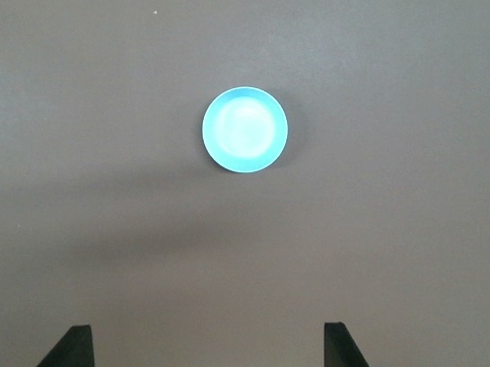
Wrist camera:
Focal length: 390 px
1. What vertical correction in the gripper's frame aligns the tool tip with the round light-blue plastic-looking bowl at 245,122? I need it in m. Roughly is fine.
You'd move 0.11 m up.
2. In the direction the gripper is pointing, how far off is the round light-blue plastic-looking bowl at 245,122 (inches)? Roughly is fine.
About 17 in along the axis.
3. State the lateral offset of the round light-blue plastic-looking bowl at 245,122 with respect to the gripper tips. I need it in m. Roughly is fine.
0.03 m right, approximately.
